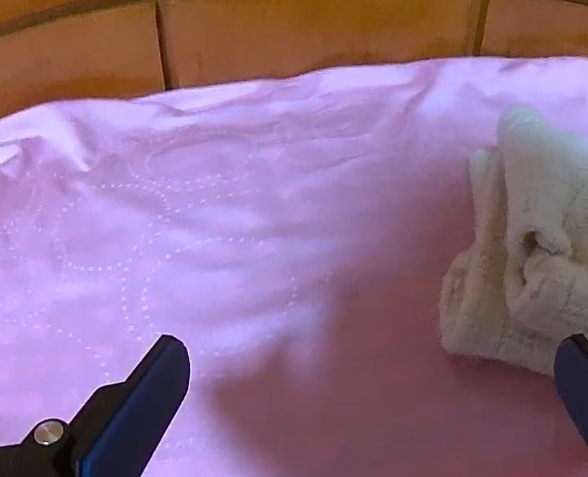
(1) Looking at this photo, is point <206, 160> farther from the camera than point <442, 90>?
1. Yes 2. No
Solution: 2. No
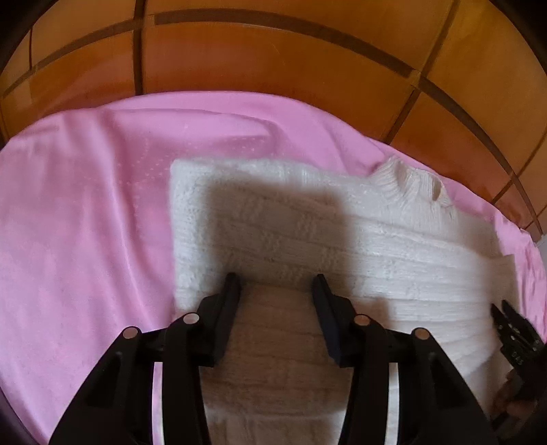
(2) Looking at this photo, is point <322, 198> farther from the camera than point <254, 316>?
1. Yes 2. No
Solution: 1. Yes
